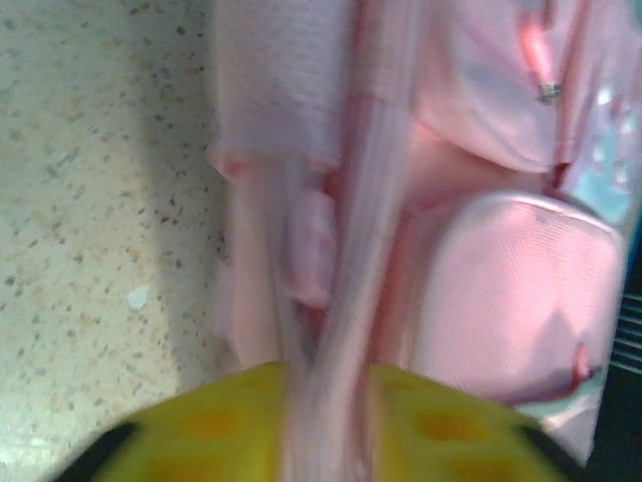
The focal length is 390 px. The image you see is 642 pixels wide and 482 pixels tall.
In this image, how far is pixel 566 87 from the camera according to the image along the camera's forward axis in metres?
0.189

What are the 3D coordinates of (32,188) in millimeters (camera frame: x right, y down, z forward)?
(-92, -17, 123)

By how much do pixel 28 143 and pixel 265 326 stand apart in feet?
0.309

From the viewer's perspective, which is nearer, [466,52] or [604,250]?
[466,52]

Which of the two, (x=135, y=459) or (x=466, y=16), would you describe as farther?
(x=466, y=16)

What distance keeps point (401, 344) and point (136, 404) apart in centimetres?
10.8

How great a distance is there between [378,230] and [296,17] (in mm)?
61

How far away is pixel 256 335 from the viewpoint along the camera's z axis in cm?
11.2

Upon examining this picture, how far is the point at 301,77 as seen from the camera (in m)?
0.104

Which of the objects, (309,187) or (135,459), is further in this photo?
(309,187)

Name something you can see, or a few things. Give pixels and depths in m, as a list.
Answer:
- blurred pink strap (351, 302): 0.105 m

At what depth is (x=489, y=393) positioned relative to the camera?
16.5 cm

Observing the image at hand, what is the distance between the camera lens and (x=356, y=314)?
10.5cm

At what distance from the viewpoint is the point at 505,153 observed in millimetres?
154

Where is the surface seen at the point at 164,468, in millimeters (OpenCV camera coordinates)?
(-24, 35, 60)

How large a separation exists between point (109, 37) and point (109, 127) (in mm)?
29

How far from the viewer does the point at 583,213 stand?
0.633 ft

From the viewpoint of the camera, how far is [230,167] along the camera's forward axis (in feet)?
0.369
